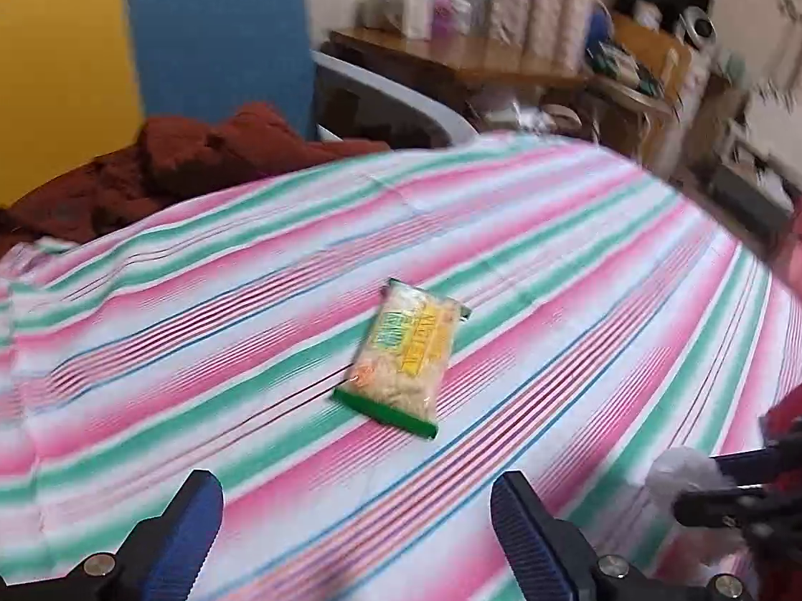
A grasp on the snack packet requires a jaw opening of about 5.3 centimeters.
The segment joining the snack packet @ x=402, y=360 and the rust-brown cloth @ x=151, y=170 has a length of 51.5 centimeters.
